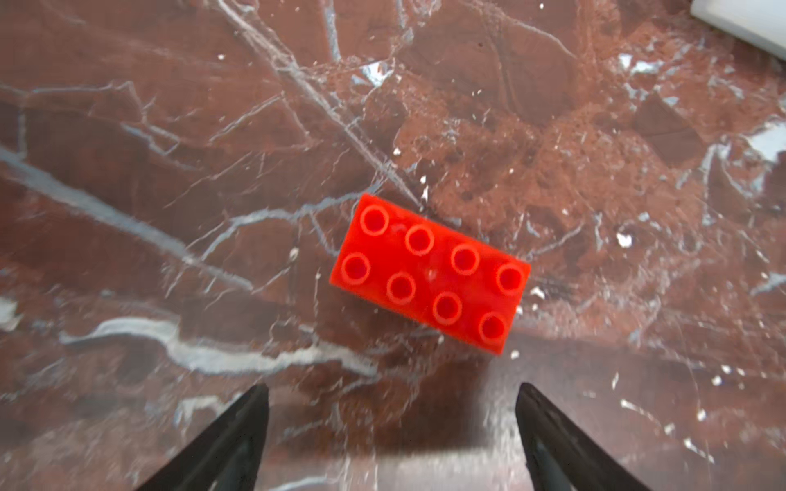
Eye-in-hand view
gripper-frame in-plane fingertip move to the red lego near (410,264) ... 0.8cm to the right; 4.0cm up
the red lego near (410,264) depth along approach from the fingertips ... 1.9cm
